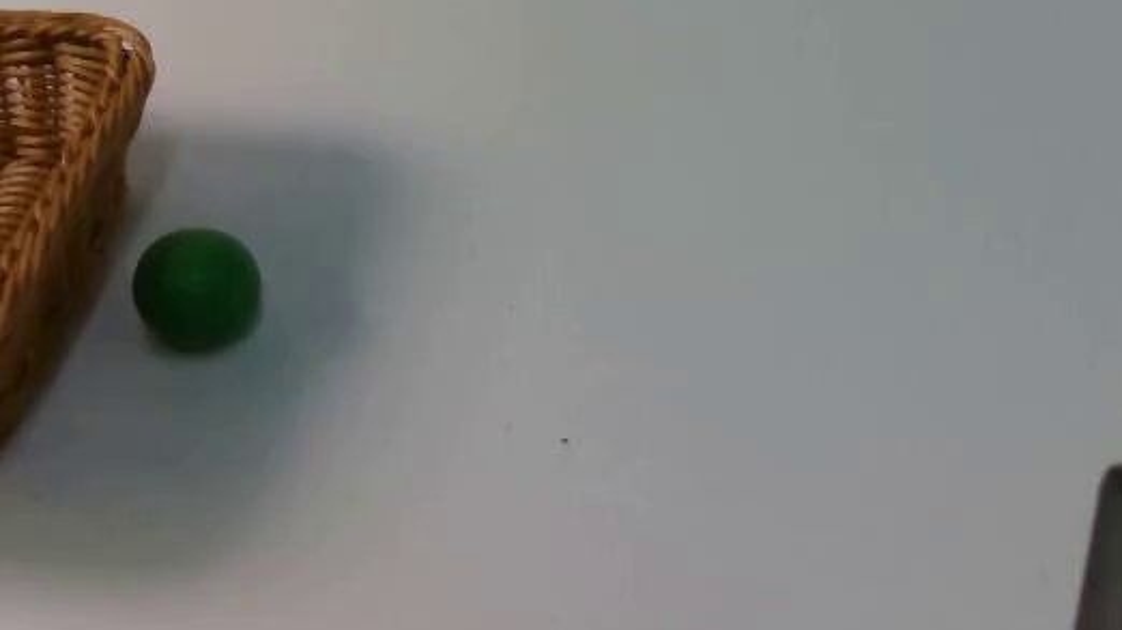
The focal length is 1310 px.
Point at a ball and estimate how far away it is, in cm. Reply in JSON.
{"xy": [196, 289], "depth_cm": 47.3}
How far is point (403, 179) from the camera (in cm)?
55.2
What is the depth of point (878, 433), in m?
0.457
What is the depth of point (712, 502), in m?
0.440
